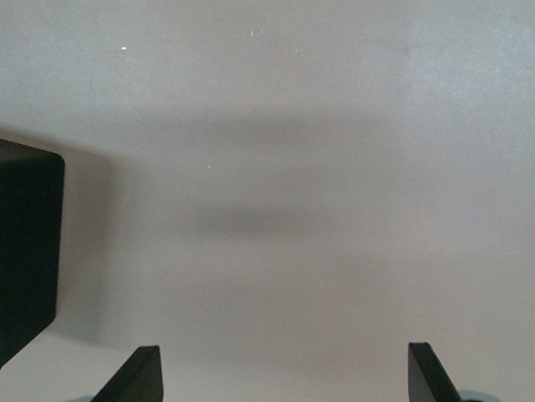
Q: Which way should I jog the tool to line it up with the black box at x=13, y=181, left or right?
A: left
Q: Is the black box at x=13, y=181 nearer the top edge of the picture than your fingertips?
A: yes
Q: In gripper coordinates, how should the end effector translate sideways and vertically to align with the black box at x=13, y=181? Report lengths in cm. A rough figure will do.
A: left 27 cm, up 5 cm
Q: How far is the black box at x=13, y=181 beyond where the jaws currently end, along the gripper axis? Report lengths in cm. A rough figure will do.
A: 23 cm
